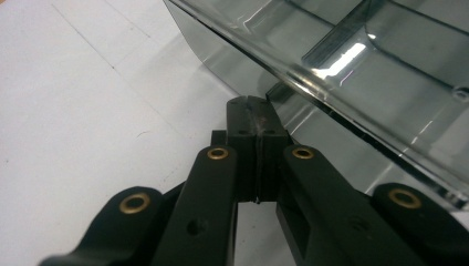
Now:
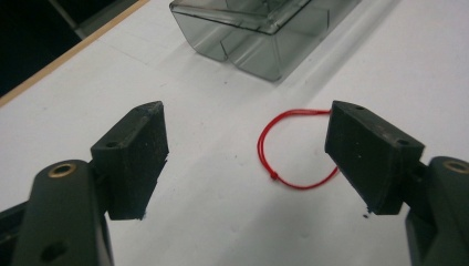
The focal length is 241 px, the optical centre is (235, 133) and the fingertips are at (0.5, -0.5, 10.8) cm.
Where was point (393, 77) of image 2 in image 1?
out of view
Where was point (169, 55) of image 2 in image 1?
[156, 59]
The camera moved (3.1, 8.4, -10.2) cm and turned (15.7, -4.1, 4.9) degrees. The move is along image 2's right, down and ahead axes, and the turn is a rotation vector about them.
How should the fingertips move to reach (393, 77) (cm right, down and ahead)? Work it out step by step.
Same point in image 1: out of view, so can't triangulate
Depth by eye ≈ 15.7 cm
Right of the camera = (x - centre x) × depth / focal length = (393 - 235) × 15.7 / 241 = 10.3 cm
Down from the camera = (y - centre y) × depth / focal length = (77 - 133) × 15.7 / 241 = -3.6 cm
Offset = (right, down, depth) - fingertips = (10.3, -3.6, 15.7) - (0.5, -0.5, 10.8) = (9.8, -3.1, 4.9) cm
Between the fingers? no
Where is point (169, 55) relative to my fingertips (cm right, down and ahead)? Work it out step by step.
Same point in image 1: (156, 59)
Lens distortion: small
With the camera's turn undone = (156, 59) rotated by (-15.7, 4.1, -4.9) degrees = (175, 134)
Shift in y = 134 - 55 = 79 px
Pixels from centre = 134 - 133 = 1 px
Depth = (focal length × move down - pixels from centre × move ahead) / shift = (241 × 8.4 - 1 × (-10.2)) / 79 = (2024.4 - (-10.2)) / 79 = 2034.6 / 79 = 25.8 cm
Right of the camera = (x - centre x) × depth / focal length = (169 - 235) × 25.8 / 241 = -7.1 cm
Down from the camera = (y - centre y) × depth / focal length = (55 - 133) × 25.8 / 241 = -8.4 cm
Offset = (right, down, depth) - fingertips = (-7.1, -8.4, 25.8) - (0.5, -0.5, 10.8) = (-7.6, -7.9, 15.0) cm
Between the fingers? no
